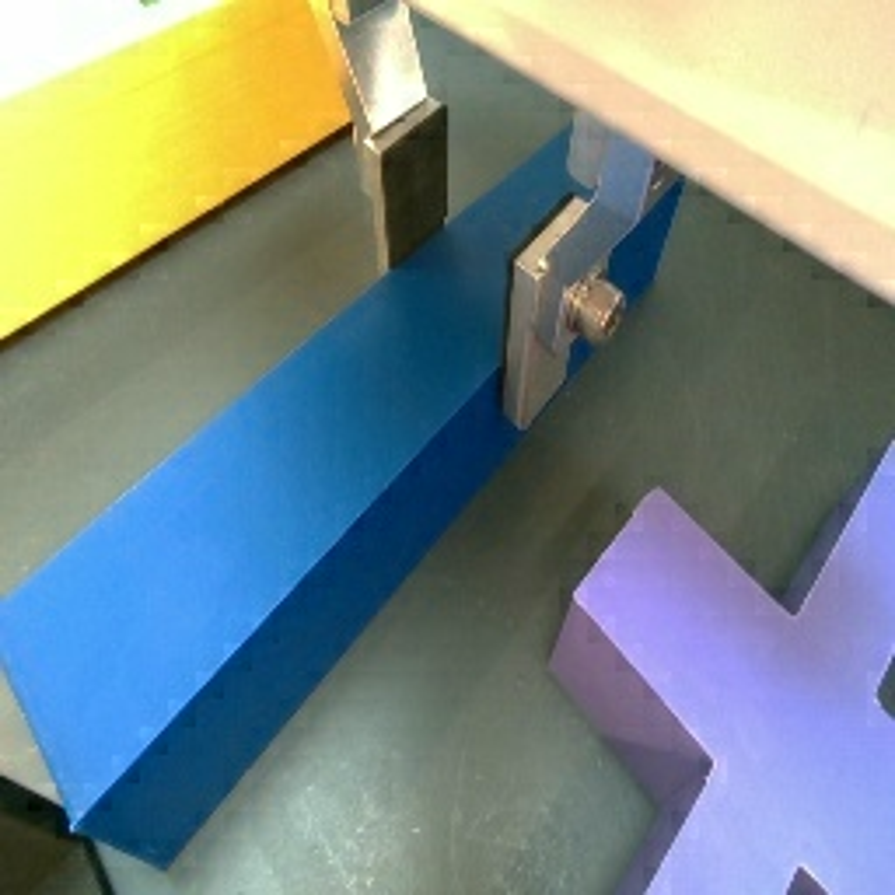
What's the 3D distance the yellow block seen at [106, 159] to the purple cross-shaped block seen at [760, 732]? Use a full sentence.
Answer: Between the yellow block seen at [106, 159] and the purple cross-shaped block seen at [760, 732], the distance is 210 millimetres.
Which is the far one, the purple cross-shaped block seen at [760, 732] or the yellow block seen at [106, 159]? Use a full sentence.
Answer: Between the purple cross-shaped block seen at [760, 732] and the yellow block seen at [106, 159], the object deeper in the scene is the yellow block.
